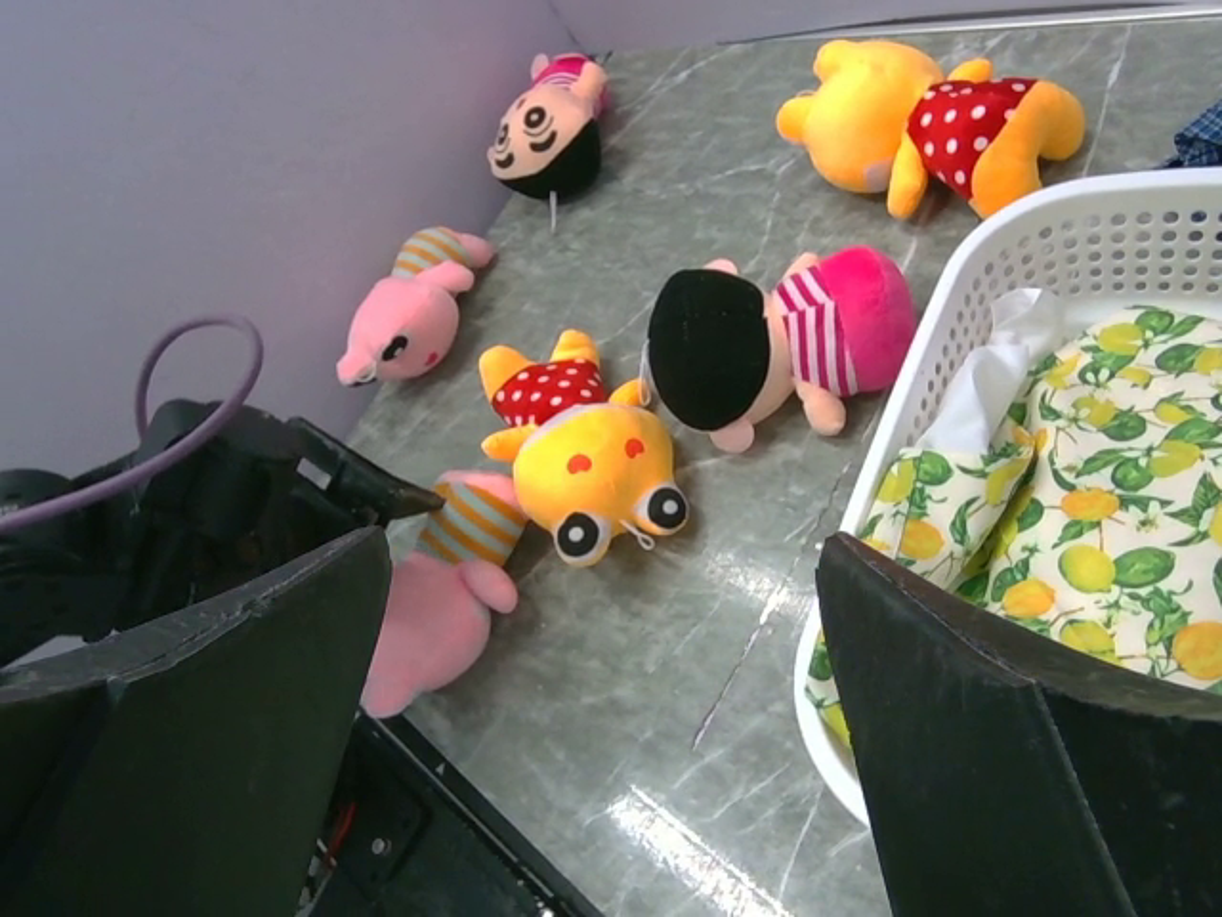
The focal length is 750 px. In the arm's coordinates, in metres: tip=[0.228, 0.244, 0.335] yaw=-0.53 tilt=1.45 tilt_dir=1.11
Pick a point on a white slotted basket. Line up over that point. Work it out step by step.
White slotted basket: pixel (1114, 243)
Spot straight below the gripper: (933, 778)
Offset right in the image ≈ 0.158 m
Offset up in the image ≈ 0.250 m
Image right, in the arm's axes = (cos(yaw), sin(yaw)) = (cos(-0.53), sin(-0.53)) = (0.863, -0.506)
Image up, in the arm's axes = (-sin(yaw), cos(yaw)) = (0.506, 0.863)
Move = offset right × image right + offset up × image up = 0.158 × (0.863, -0.506) + 0.250 × (0.506, 0.863) = (0.263, 0.136) m
New position = tip + move = (0.228, 0.244) + (0.263, 0.136) = (0.491, 0.380) m
Length of the move = √(0.263² + 0.136²) = 0.296 m
Lined up to begin with (within 0.02 m)? 0.296 ≥ 0.02, so no
